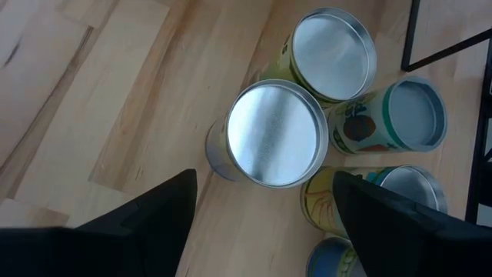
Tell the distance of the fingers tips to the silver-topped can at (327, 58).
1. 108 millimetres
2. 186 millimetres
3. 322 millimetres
1
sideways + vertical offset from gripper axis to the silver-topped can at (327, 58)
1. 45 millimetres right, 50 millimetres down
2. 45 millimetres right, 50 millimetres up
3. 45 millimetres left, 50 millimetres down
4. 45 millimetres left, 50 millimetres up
2
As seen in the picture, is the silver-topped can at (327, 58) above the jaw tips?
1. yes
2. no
1
